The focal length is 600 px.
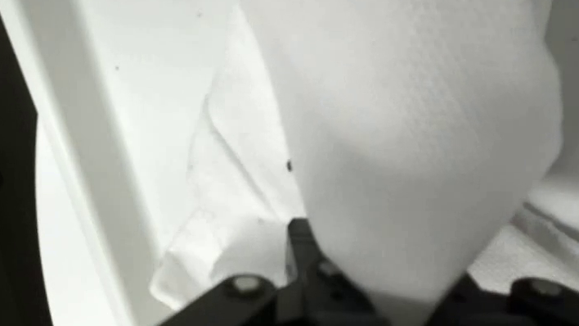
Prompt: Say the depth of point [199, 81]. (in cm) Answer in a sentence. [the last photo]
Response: From the lens, point [199, 81] is about 22.2 centimeters away.

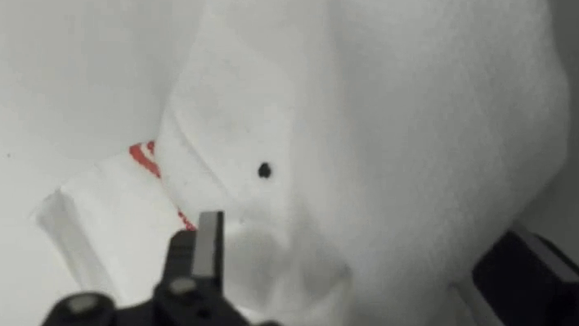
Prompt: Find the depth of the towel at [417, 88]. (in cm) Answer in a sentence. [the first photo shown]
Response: The towel at [417, 88] has a depth from the camera of 11.7 centimeters.

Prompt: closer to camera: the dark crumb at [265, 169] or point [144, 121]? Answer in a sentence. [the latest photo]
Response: Out of the dark crumb at [265, 169] and point [144, 121], closest to the camera is the dark crumb at [265, 169].

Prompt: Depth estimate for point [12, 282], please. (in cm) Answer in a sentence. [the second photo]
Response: Seen from the camera, point [12, 282] lies at a depth of 29.4 centimeters.

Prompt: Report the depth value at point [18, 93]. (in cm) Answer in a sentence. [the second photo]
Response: Looking through the camera, point [18, 93] is about 25.4 centimeters away.

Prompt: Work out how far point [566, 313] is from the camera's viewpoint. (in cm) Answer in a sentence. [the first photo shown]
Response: In camera coordinates, point [566, 313] has a depth of 11.6 centimeters.

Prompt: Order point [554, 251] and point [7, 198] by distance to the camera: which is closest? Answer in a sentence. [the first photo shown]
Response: Between point [554, 251] and point [7, 198], the lens is nearest to point [554, 251].

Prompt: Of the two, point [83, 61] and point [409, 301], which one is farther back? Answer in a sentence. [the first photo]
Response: Of point [83, 61] and point [409, 301], the one with the larger depth is point [83, 61].

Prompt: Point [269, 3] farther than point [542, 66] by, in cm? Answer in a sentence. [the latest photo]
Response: The extra depth of point [269, 3] over point [542, 66] is 5.6 centimeters.

